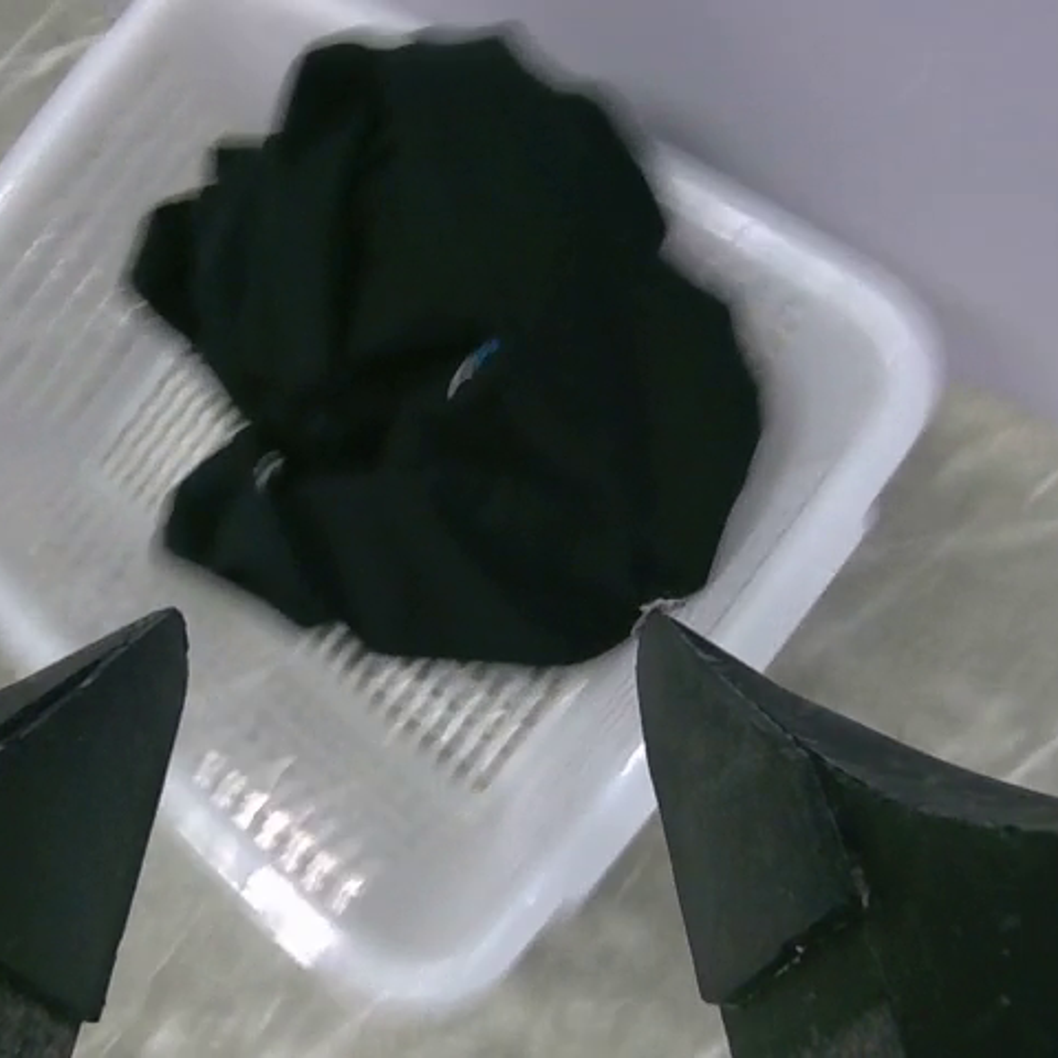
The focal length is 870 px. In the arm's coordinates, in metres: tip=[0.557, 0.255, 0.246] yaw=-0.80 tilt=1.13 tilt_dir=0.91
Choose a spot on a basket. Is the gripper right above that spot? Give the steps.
Basket: pixel (404, 814)
Going straight down, the gripper lands at: (581, 691)
Gap right in the picture ≈ -0.068 m
Gap up in the picture ≈ -0.048 m
Picture right, in the arm's axes = (cos(yaw), sin(yaw)) = (cos(-0.80), sin(-0.80)) = (0.697, -0.717)
Picture up, in the arm's axes = (-sin(yaw), cos(yaw)) = (0.717, 0.697)
Move = gap right · picture right + gap up · picture up = -0.068 · (0.697, -0.717) + (-0.048) · (0.717, 0.697) = (-0.082, 0.015) m
Target = tip + move = (0.557, 0.255) + (-0.082, 0.015) = (0.475, 0.270) m
Distance to move = √((-0.082)² + 0.015²) = 0.083 m
Lined up (within 0.02 m)? 0.083 ≥ 0.02, so no
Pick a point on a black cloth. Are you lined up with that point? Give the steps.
Black cloth: pixel (492, 452)
Going straight down, the gripper lands at: (581, 691)
Gap right in the picture ≈ -0.019 m
Gap up in the picture ≈ 0.080 m
Picture right, in the arm's axes = (cos(yaw), sin(yaw)) = (cos(-0.80), sin(-0.80)) = (0.697, -0.717)
Picture up, in the arm's axes = (-sin(yaw), cos(yaw)) = (0.717, 0.697)
Move = gap right · picture right + gap up · picture up = -0.019 · (0.697, -0.717) + 0.080 · (0.717, 0.697) = (0.044, 0.069) m
Target = tip + move = (0.557, 0.255) + (0.044, 0.069) = (0.601, 0.324) m
Distance to move = √(0.044² + 0.069²) = 0.082 m
Lined up (within 0.02 m)? 0.082 ≥ 0.02, so no
